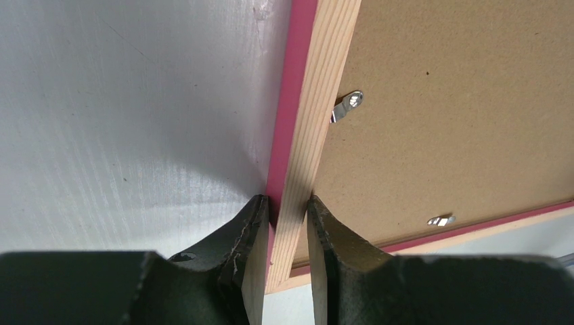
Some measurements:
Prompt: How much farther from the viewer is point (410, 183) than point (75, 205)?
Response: Just about 6.1 centimeters.

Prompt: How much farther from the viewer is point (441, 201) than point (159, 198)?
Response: Just about 7.4 centimeters.

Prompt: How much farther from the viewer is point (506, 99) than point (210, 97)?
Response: Just about 5.3 centimeters.

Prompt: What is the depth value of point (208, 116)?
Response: Depth: 11.8 centimeters.

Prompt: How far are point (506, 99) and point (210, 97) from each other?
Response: 17.0 centimeters

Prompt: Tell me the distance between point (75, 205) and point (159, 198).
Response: That's roughly 3.4 centimeters.

